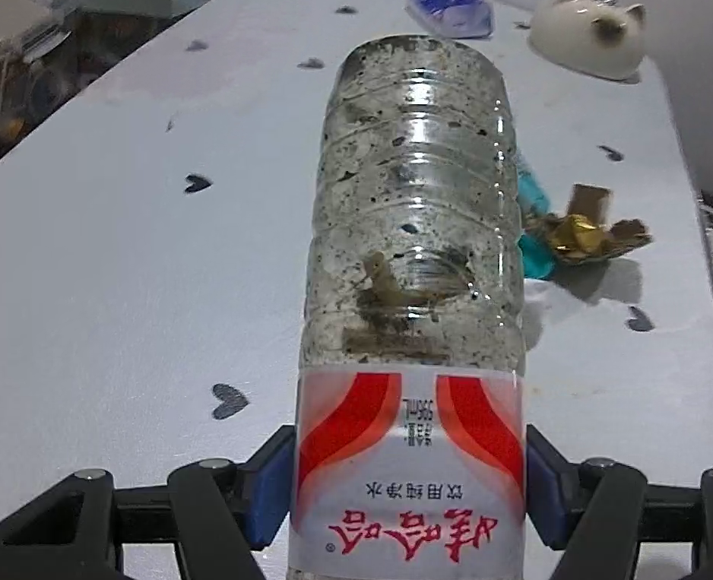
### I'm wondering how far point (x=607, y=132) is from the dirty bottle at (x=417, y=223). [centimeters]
roughly 60.9 centimeters

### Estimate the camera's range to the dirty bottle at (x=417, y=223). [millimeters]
roughly 126 millimeters

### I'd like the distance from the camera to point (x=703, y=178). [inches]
roughly 38.2 inches

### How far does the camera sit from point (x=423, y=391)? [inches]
roughly 4.4 inches

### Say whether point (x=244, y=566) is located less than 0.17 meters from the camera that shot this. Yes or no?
yes

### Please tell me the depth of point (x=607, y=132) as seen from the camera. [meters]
roughly 0.629 meters

